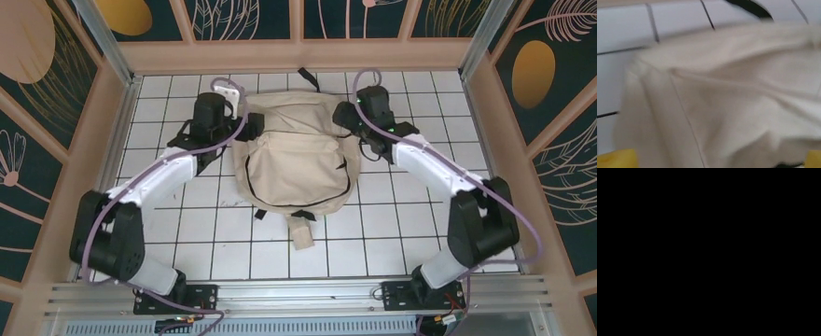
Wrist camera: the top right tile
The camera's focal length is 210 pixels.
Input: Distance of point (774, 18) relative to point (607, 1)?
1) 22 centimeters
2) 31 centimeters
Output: 2
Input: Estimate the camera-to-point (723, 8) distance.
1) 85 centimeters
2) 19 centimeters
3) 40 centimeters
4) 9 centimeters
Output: 3
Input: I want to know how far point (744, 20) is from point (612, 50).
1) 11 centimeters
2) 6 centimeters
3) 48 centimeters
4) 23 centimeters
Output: 4
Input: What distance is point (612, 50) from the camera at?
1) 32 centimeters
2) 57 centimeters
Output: 1
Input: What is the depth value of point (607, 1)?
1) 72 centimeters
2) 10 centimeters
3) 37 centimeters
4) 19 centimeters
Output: 3
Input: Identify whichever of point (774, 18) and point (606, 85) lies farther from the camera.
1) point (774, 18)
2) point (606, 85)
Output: 1
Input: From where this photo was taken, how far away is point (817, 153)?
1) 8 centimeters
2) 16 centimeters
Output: 1
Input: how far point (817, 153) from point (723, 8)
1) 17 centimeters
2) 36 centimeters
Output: 2
